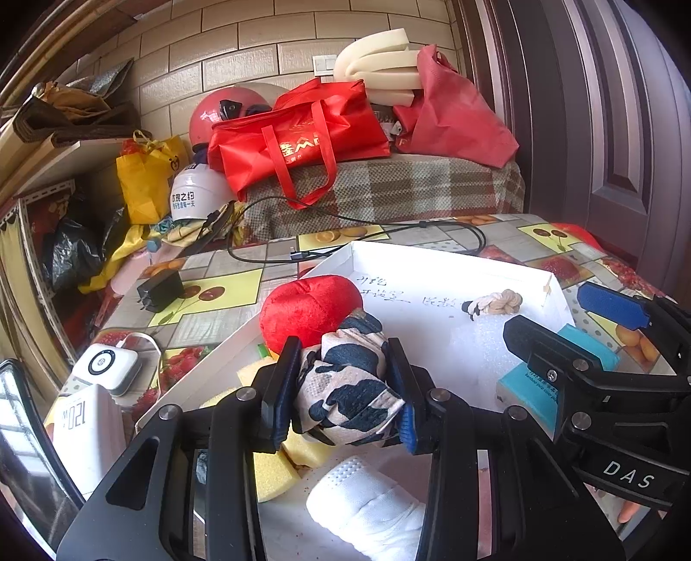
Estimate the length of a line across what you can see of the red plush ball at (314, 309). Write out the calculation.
Actual size ~ 6.6 cm
Opposite edges: (260, 326), (360, 295)
Size in the image = sqrt((360 - 260)**2 + (326 - 295)**2) = 105 px
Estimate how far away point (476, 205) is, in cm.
57.3
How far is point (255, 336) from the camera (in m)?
0.204
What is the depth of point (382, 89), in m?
0.553
